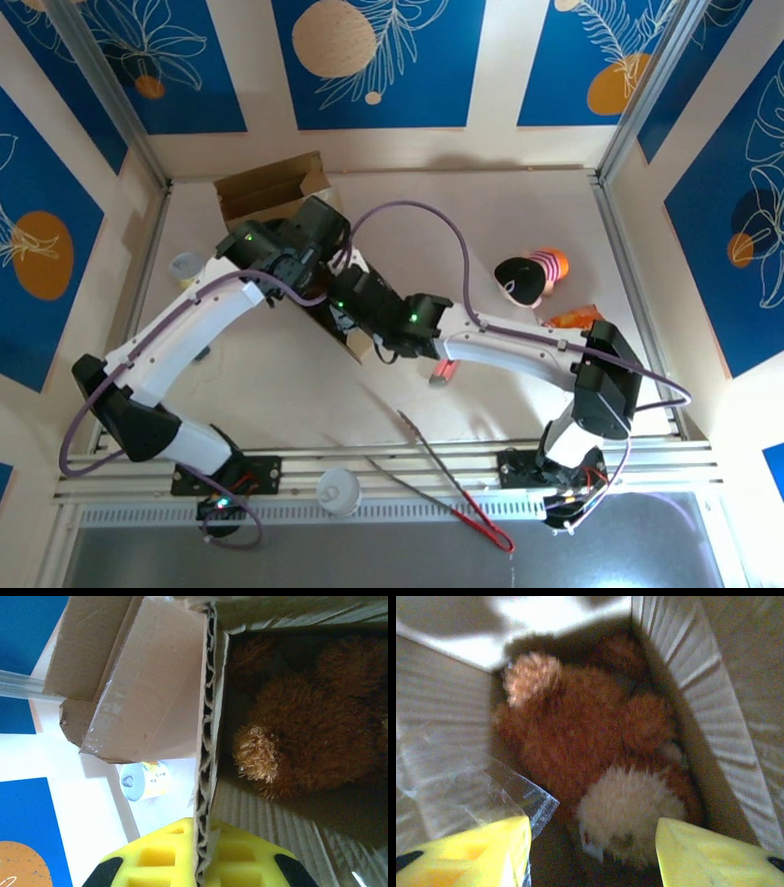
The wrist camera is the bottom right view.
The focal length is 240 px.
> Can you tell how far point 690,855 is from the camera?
Its depth is about 6.3 centimetres.
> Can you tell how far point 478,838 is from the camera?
Its depth is about 7.2 centimetres.
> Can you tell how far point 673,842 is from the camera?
Its depth is about 7.3 centimetres.
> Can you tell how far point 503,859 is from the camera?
Its depth is about 6.8 centimetres.
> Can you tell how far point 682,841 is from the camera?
Its depth is about 6.9 centimetres.
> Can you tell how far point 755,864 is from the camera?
Its depth is about 5.9 centimetres.
